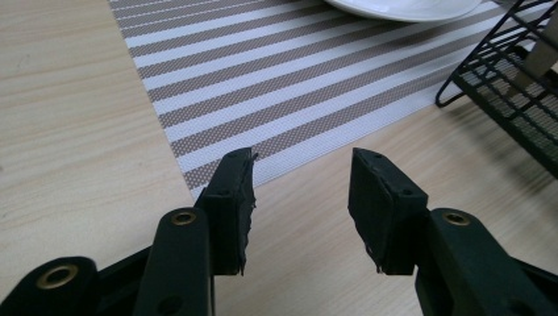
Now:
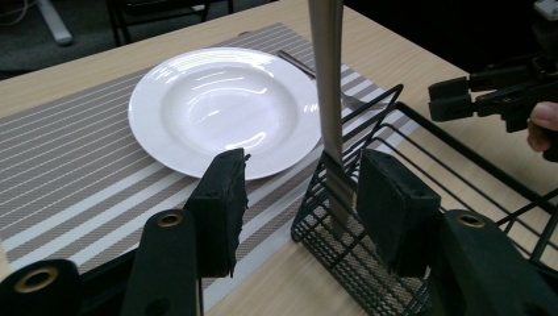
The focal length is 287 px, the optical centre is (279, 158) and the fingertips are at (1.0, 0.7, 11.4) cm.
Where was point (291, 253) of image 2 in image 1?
[435, 116]
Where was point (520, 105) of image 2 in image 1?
out of view
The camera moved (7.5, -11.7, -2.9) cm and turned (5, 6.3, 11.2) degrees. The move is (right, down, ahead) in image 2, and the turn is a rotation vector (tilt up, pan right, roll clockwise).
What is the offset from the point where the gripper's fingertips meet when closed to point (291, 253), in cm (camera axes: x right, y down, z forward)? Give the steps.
Match in image 1: (435, 116)
Lens distortion: small
Without the rotation = (435, 116) rotated by (-5, -6.3, -11.2) degrees = (387, 118)
Shift in y = 118 - 253 = -135 px
Pixels from centre = 118 - 158 = -40 px
Depth = (focal length * move down - pixels from centre * move ahead) / shift = (287 * (-11.7) - (-40) * (-2.9)) / (-135) = (-3357.9 - 116) / (-135) = -3473.9 / (-135) = 25.7 cm
Right of the camera = (x - centre x) * depth / focal length = (291 - 279) * 25.7 / 287 = 1.1 cm
Down from the camera = (y - centre y) * depth / focal length = (253 - 158) * 25.7 / 287 = 8.5 cm
From the fingertips = (right, down, depth) - fingertips = (1.1, 8.5, 25.7) - (1.0, 0.7, 11.4) = (0.1, 7.8, 14.3) cm
Between the fingers? no
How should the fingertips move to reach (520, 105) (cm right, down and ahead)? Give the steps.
Match in image 1: out of view, so can't triangulate
Depth by eye ≈ 26.3 cm
Right of the camera ≈ 22.4 cm
Down from the camera ≈ -4.9 cm
From the fingertips = (right, down, depth) - fingertips = (22.4, -4.9, 26.3) - (1.0, 0.7, 11.4) = (21.4, -5.6, 14.9) cm
Between the fingers? no
